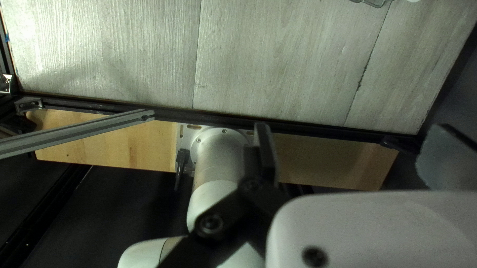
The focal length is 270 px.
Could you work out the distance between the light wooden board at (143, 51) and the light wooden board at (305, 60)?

0.285m

